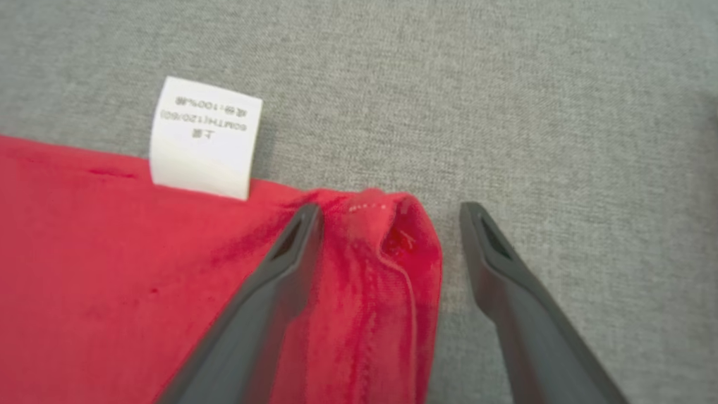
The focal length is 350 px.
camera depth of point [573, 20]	0.126 m
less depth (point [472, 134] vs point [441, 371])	Point [441, 371]
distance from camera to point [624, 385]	0.086 m
